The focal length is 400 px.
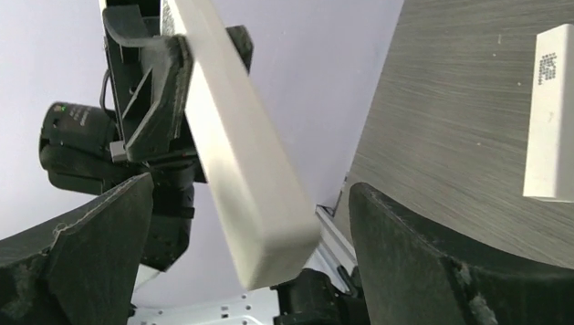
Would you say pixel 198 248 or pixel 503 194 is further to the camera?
pixel 198 248

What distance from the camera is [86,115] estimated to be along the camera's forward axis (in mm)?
290

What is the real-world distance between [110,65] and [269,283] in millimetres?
168

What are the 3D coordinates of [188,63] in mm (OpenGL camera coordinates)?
(-39, 39, -150)

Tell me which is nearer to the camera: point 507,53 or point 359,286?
point 507,53

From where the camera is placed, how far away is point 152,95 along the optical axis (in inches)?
7.45

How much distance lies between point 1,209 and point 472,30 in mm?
790

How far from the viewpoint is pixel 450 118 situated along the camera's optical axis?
0.50 m

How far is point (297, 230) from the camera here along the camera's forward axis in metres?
0.12

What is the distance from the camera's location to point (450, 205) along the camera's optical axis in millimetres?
471

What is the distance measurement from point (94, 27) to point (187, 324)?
1.581 ft

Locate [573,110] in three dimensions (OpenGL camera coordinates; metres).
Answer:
(0.238, 0.043, -0.343)

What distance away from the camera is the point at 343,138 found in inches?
30.87

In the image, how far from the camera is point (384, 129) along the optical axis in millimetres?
637

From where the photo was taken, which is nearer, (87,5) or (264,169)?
(264,169)

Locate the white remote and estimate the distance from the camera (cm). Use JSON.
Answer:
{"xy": [233, 153], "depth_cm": 12.7}

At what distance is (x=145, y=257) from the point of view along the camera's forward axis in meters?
0.34

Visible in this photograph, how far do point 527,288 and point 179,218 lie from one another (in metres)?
0.30
